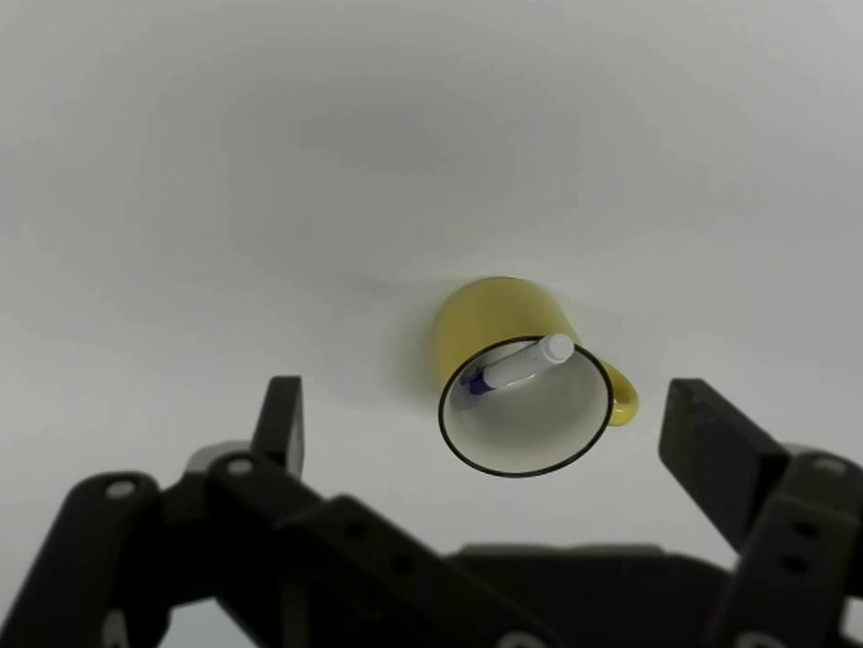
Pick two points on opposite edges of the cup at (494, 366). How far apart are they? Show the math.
Physical size ≈ 12.1 cm
Edge pixels: (440, 307), (578, 457)
Apparent size = √((578 − 440)² + (457 − 307)²) = 204 px
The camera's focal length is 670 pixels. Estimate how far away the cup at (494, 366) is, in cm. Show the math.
Distance = focal length × physical size ÷ apparent size = 670 × 12.1 ÷ 204 = 39.7 cm
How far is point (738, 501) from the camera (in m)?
0.130
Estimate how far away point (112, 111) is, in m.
0.369
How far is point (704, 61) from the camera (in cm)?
36.0
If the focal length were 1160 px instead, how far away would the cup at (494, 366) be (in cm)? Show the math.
Distance = focal length × physical size ÷ apparent size = 1160 × 12.1 ÷ 204 = 68.8 cm
